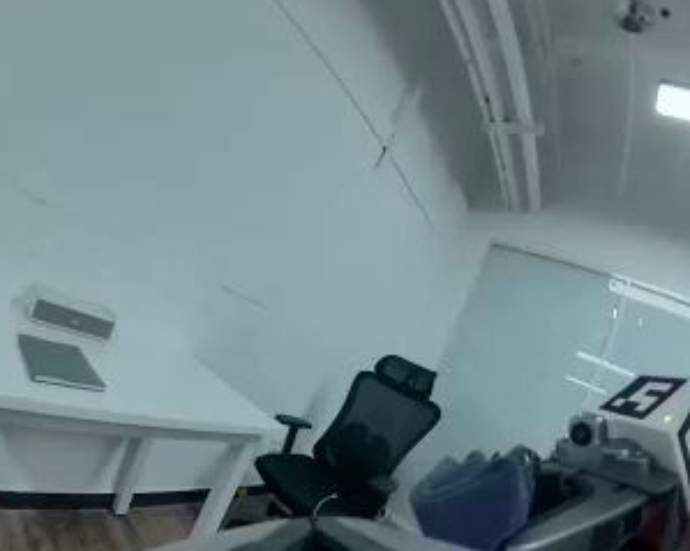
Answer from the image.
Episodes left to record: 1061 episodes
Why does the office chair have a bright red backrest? The backrest of the office chair is black rather than red.
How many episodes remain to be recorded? 1061 episodes
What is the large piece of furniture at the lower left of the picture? It is a white table or desk.
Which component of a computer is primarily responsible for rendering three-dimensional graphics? The graphics processing unit (GPU)
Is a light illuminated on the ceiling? Yes, it is lit.
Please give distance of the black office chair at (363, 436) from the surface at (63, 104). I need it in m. about 1.94 m
